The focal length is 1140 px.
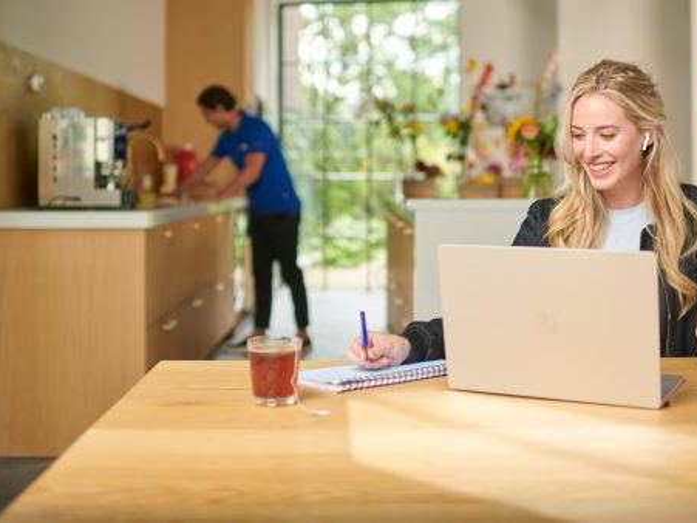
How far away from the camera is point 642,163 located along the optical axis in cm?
222

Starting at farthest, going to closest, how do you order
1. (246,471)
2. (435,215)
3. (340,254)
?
(340,254) > (435,215) > (246,471)

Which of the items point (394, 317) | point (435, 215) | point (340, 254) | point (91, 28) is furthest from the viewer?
point (340, 254)

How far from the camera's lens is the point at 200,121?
7.75 m

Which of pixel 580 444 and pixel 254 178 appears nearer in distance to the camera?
pixel 580 444

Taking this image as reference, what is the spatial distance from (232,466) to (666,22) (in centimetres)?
554

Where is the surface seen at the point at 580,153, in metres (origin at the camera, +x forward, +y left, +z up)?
(2.13, -0.44, 0.20)

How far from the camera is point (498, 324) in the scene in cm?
157

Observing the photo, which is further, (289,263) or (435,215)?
(289,263)

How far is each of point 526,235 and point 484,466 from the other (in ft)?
3.67

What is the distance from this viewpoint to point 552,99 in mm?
6057

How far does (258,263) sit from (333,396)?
4.69 metres

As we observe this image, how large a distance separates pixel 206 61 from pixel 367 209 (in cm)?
278

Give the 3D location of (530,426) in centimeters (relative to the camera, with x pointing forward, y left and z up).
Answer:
(143, -23, -21)

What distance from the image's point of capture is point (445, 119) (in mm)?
5039

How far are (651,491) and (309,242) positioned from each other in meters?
9.23

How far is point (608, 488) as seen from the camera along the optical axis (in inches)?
46.5

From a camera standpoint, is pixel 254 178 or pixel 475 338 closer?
pixel 475 338

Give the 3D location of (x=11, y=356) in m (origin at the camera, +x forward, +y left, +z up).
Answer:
(3.93, 1.15, -0.32)

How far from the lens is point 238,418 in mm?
1504

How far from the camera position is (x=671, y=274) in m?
2.11

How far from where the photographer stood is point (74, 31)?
5196mm

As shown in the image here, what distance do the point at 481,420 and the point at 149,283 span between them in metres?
2.80
